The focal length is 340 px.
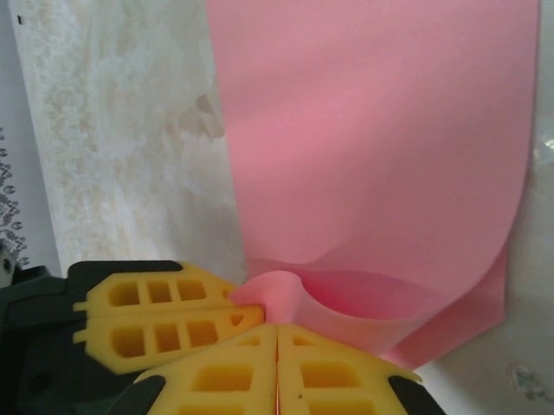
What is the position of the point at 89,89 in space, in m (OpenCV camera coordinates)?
(-0.149, -0.097, 0.268)

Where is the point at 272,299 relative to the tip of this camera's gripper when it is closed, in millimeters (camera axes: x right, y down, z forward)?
(-2, -4, 28)

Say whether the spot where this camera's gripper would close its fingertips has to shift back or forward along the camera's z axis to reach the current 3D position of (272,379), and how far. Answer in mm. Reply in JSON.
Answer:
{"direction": "back", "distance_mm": 31}

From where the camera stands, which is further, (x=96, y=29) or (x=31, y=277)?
(x=96, y=29)

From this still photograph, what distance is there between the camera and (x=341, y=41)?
94 millimetres

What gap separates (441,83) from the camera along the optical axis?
0.252ft

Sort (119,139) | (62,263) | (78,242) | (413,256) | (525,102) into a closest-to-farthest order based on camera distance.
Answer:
(525,102)
(413,256)
(119,139)
(78,242)
(62,263)

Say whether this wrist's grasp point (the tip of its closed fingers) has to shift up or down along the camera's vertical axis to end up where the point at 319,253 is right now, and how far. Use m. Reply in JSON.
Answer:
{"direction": "up", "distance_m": 0.021}

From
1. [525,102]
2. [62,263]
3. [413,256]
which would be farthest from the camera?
[62,263]

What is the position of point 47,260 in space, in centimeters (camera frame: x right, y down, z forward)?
(-38.2, 8.2, 56.0)

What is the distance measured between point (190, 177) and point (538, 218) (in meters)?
0.140

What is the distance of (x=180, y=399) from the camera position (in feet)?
0.187

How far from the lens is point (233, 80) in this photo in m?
0.132

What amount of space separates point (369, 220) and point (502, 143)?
0.037m

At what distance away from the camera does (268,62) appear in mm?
116

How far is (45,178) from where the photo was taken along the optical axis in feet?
1.623

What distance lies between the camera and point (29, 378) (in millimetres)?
90

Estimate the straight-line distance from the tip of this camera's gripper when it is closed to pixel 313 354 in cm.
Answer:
2.3

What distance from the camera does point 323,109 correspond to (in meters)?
0.102

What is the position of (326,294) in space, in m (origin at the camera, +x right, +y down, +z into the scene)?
(0.016, 0.027, 0.112)

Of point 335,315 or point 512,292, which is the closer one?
point 512,292

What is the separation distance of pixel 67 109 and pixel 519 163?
38.0 centimetres

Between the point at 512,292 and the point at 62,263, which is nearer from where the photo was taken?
the point at 512,292

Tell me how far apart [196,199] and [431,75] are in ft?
0.396

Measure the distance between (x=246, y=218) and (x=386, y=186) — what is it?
0.066 meters

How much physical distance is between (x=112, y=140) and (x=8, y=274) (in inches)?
5.91

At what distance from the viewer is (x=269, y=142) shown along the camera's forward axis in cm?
12.2
